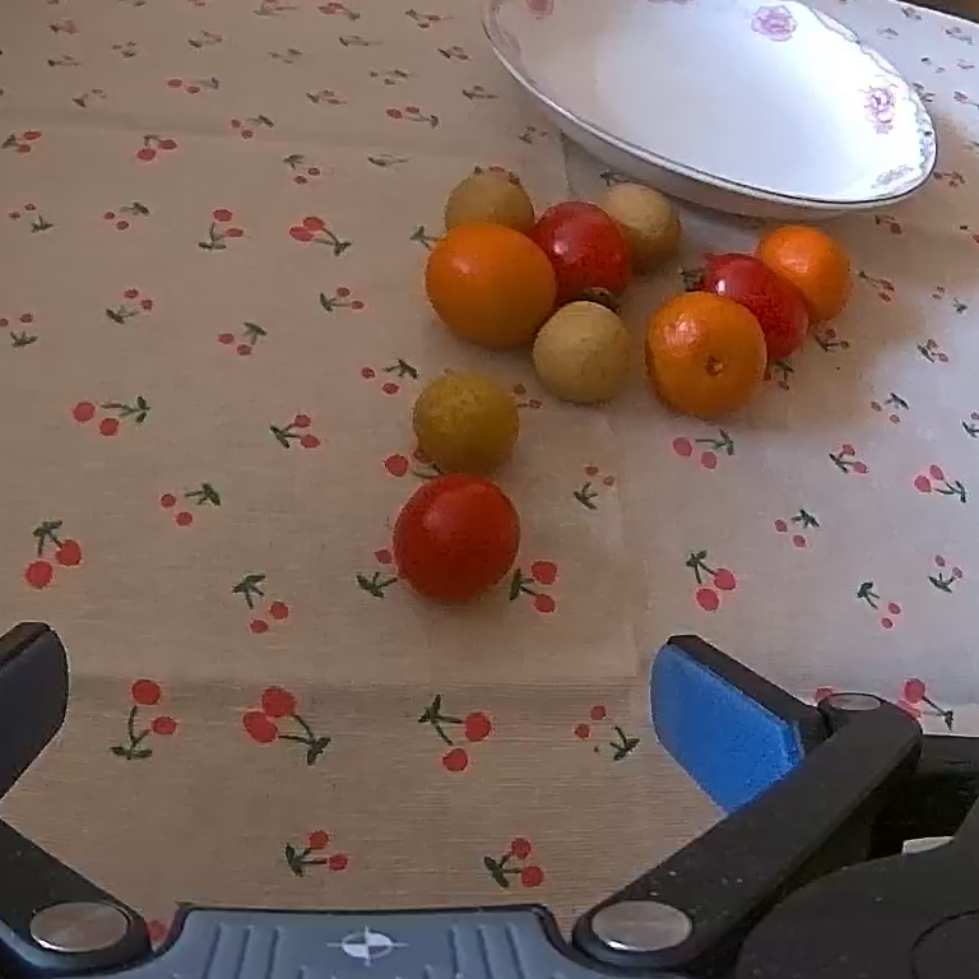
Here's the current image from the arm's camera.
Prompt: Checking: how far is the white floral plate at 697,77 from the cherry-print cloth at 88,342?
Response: 0.269 m

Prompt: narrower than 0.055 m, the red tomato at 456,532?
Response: Yes

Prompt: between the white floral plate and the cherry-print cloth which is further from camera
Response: The white floral plate

